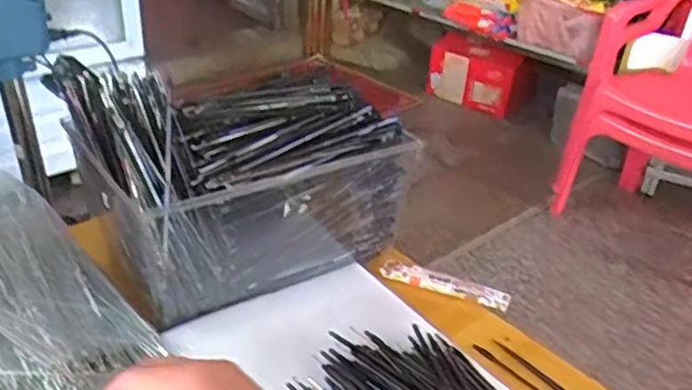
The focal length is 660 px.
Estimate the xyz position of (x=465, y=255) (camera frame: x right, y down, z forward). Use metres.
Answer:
(0.294, 0.150, 1.610)

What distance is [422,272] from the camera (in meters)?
0.68

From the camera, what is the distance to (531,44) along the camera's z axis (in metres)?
2.17

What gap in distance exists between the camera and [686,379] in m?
1.29

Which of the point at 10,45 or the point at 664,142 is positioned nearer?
the point at 10,45

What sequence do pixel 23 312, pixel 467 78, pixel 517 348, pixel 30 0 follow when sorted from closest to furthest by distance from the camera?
pixel 23 312, pixel 517 348, pixel 30 0, pixel 467 78

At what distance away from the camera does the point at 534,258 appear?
1631mm

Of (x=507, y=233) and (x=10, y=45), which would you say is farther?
(x=507, y=233)

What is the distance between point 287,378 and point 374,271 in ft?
0.69

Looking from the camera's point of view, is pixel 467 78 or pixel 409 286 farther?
pixel 467 78

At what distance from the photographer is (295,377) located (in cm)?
51.9

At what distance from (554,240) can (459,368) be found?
50.09 inches

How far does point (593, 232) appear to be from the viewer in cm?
176.3

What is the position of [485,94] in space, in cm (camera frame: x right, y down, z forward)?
(52.0, -37.4, 244.6)

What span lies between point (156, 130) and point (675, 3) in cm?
165.5

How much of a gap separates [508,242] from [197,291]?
1.20m

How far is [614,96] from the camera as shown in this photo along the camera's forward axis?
1583 mm

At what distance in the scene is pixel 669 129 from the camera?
1490 mm

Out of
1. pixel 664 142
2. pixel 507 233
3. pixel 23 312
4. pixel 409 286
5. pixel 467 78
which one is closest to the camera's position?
pixel 23 312

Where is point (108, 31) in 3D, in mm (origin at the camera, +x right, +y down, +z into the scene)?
(-596, -410, 1647)

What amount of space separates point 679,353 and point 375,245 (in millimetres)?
957

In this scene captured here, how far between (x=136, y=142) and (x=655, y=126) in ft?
4.31

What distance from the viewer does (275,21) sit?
9.272 feet
